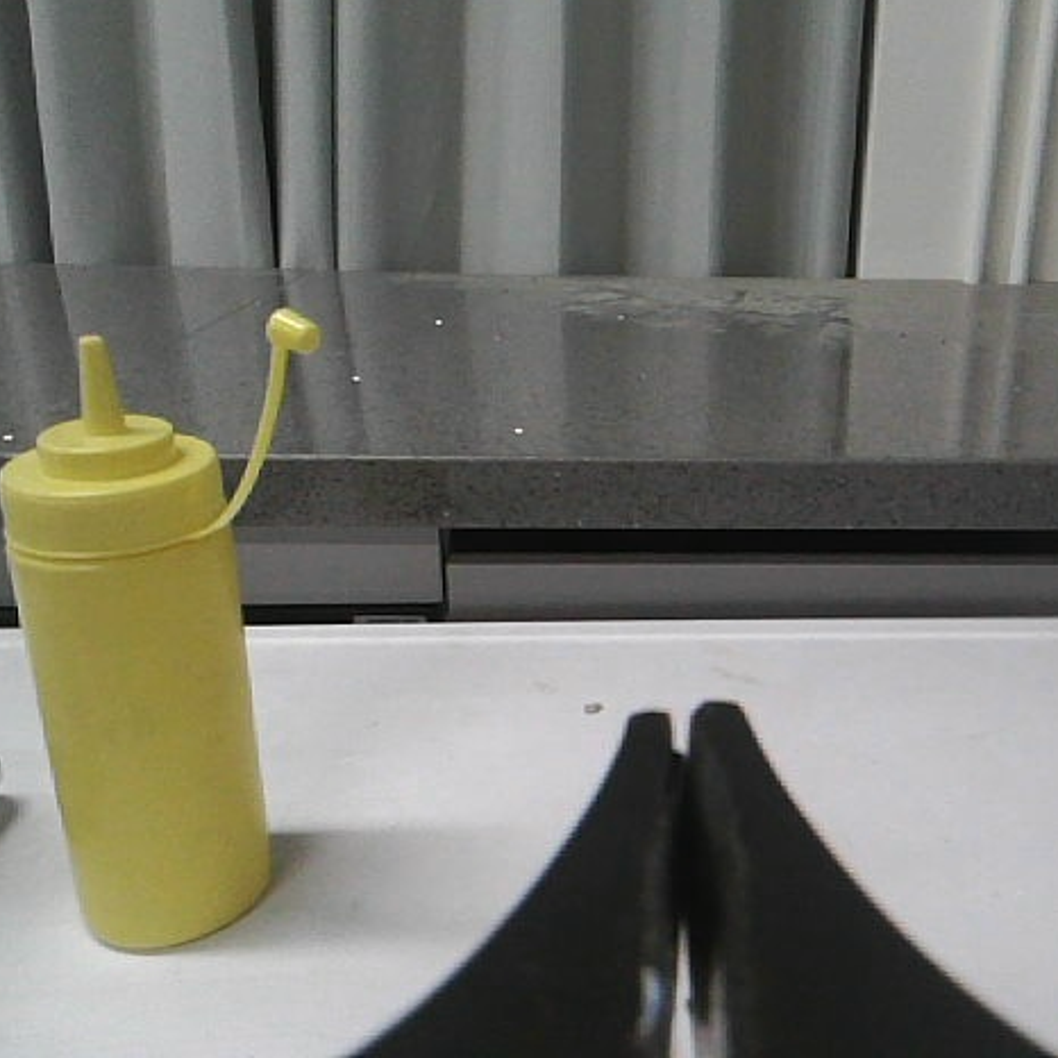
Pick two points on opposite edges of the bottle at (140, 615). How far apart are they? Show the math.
Physical size ≈ 17.3 cm
Edge pixels: (110, 942), (159, 418)
Size in the image = √((159 - 110)² + (942 - 418)²) = 526 px
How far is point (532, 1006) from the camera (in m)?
0.065
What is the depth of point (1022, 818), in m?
0.451
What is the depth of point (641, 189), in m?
1.196
